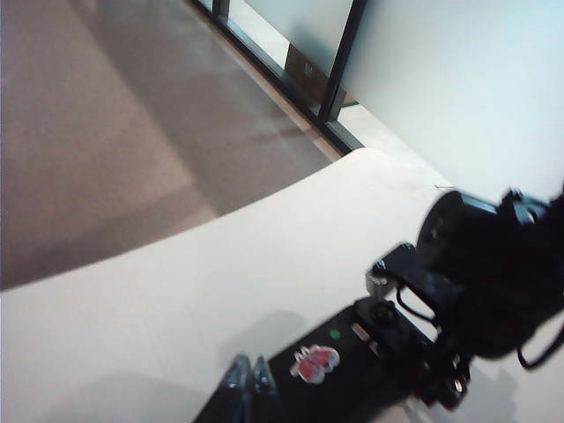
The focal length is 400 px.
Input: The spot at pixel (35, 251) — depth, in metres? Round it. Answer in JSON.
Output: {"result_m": 1.3}
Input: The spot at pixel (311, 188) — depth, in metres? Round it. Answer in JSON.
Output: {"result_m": 0.6}
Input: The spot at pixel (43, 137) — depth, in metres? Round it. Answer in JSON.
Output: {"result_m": 1.6}
